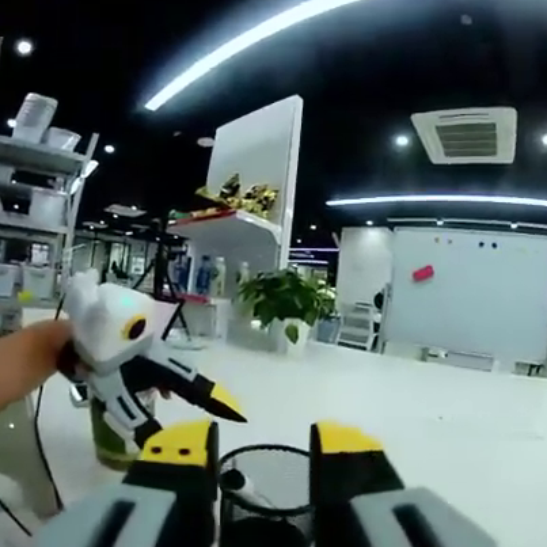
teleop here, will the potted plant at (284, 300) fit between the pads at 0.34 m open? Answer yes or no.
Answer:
Yes
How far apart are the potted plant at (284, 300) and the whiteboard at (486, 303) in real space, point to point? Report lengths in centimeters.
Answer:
96.0 cm
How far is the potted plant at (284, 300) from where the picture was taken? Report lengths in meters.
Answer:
0.996 m
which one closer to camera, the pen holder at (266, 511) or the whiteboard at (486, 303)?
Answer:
The pen holder
